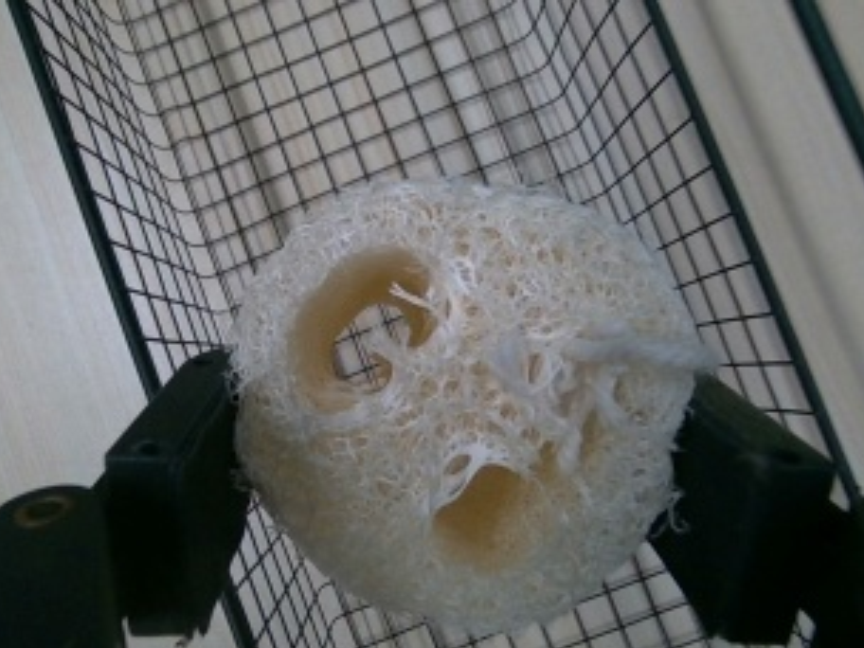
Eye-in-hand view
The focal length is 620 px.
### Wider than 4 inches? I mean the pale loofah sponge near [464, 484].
No

